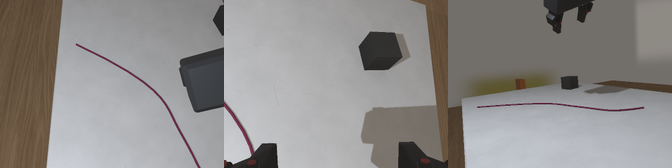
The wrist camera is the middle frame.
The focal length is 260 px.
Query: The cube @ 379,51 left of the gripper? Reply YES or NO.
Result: NO.
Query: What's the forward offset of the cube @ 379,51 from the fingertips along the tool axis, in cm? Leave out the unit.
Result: 26.3
